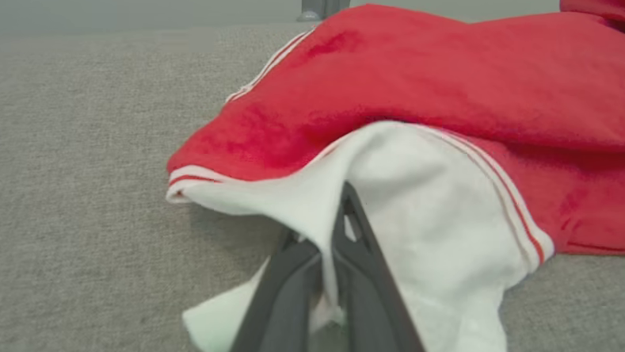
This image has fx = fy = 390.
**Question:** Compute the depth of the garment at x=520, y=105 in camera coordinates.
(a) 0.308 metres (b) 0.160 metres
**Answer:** b

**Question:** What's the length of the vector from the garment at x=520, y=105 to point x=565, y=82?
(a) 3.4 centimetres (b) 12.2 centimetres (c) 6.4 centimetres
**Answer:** a

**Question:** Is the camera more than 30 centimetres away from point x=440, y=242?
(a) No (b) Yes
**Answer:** a

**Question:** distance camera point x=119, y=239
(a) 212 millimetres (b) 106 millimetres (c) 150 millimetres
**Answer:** c

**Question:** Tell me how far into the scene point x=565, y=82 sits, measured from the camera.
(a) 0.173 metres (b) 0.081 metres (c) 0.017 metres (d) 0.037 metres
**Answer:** a

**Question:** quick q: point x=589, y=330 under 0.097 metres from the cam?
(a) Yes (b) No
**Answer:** b

